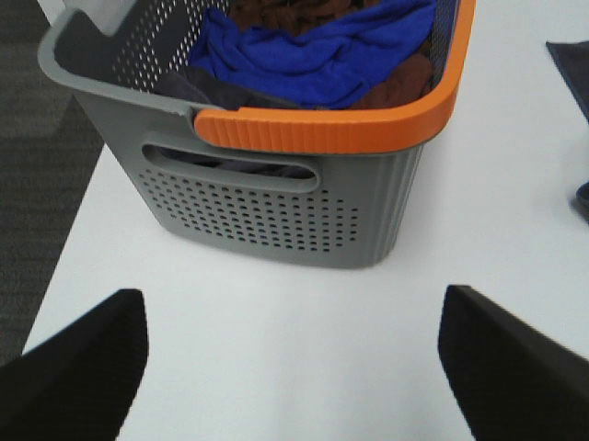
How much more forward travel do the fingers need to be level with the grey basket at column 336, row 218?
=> 0.199 m
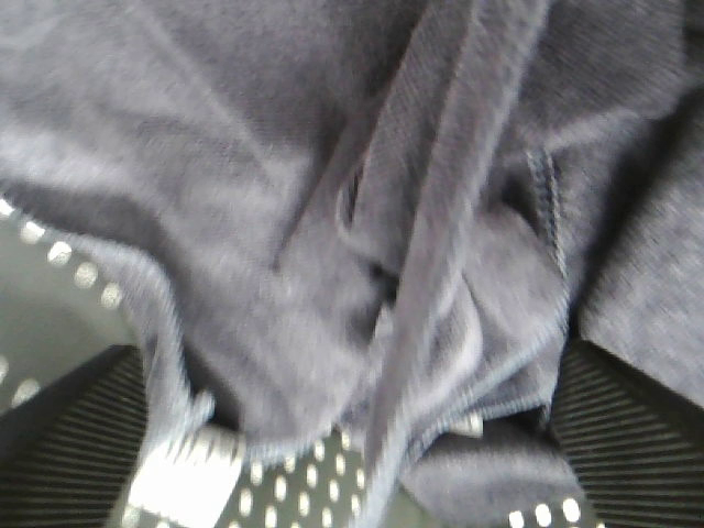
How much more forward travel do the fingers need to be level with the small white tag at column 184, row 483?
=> 0.017 m
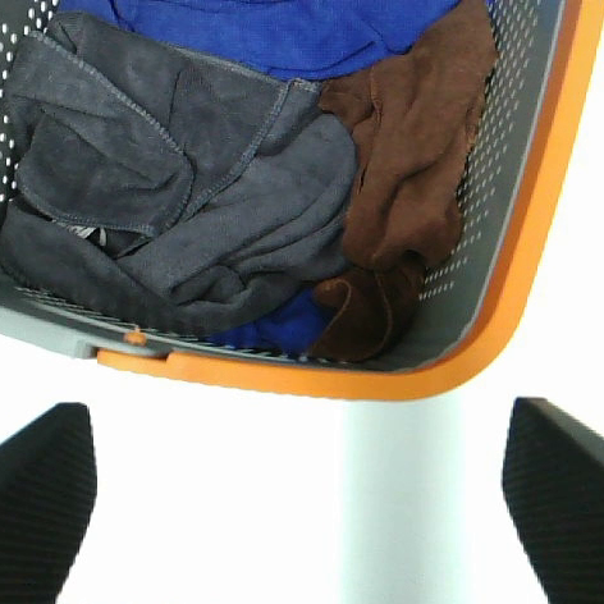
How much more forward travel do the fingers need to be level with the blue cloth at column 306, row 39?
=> 0.325 m
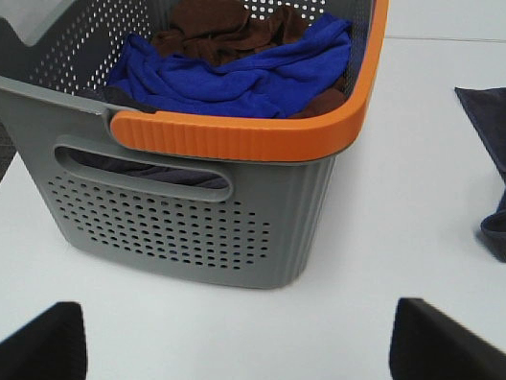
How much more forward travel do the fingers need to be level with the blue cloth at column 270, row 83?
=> 0.443 m
